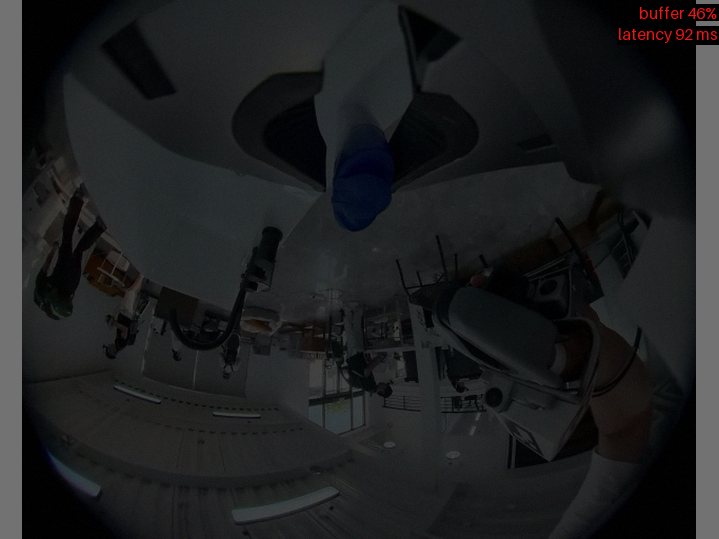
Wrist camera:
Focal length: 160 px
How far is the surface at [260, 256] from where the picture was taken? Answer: 0.280 m
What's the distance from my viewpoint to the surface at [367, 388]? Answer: 1.951 m
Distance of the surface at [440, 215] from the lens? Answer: 1.047 m
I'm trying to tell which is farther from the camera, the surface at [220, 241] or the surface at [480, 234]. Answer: the surface at [480, 234]
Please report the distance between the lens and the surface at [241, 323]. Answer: 2.924 m
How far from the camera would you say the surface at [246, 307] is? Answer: 3.006 m
